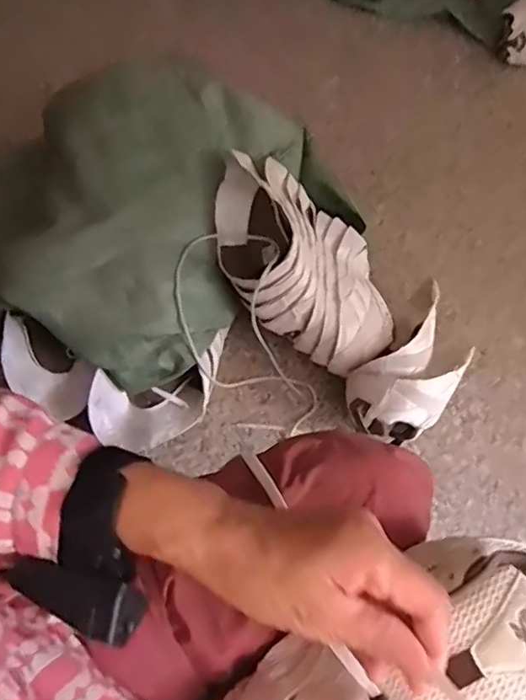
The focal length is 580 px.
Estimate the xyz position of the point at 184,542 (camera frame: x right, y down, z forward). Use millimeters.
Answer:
(-38, 94, 278)

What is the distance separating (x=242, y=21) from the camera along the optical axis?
139.1 centimetres

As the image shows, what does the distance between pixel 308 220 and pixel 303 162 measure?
15.8cm

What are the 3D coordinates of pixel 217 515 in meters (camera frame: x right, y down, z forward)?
(-0.022, 0.083, 0.287)

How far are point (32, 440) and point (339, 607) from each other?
0.173 metres

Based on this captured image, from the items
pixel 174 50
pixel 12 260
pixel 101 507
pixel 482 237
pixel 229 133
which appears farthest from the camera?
pixel 174 50

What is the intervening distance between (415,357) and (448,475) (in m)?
0.192

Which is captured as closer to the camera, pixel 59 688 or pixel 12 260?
pixel 59 688

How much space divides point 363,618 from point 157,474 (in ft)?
0.405

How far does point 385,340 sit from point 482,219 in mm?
452

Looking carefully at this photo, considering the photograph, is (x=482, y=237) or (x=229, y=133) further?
(x=482, y=237)

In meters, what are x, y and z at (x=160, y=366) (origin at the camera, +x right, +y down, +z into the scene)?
(-0.142, 0.024, 0.808)

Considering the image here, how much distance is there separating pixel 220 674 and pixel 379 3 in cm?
155.5

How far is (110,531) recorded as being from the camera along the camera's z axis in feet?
0.939

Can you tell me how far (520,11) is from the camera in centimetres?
126.7

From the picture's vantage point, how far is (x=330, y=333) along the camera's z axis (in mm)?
821

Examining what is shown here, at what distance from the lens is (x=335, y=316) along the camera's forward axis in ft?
2.671

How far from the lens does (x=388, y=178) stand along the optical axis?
44.66 inches

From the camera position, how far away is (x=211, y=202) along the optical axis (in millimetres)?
889

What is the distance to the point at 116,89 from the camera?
775 millimetres

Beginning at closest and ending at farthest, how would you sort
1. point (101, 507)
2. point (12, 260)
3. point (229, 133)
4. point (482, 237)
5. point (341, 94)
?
point (101, 507) < point (12, 260) < point (229, 133) < point (482, 237) < point (341, 94)

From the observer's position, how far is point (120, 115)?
785 millimetres

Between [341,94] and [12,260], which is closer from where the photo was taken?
[12,260]
